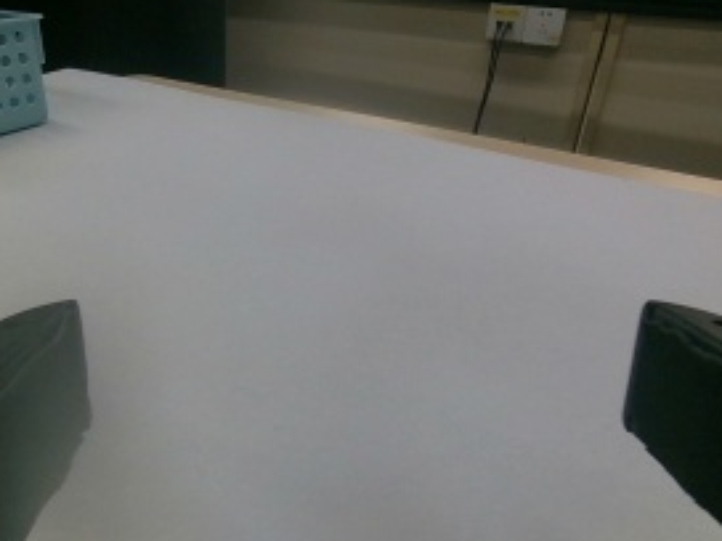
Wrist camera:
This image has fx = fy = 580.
Ranking the spot at pixel (611, 110) and the spot at pixel (582, 502) by depth, the farther comes out as the spot at pixel (611, 110).
The z-distance from the camera to the spot at pixel (6, 242) is 28.8 centimeters.
By my estimate, the spot at pixel (503, 179) is 40.7 centimeters from the camera.
Measured point to point, the spot at pixel (503, 179) and the spot at pixel (683, 59) are 118.9 centimeters apart.
The distance between the lens and the spot at pixel (670, 99) is 139.2 centimeters.
Seen from the camera, the spot at pixel (683, 59) lies at a depth of 134.8 centimeters.
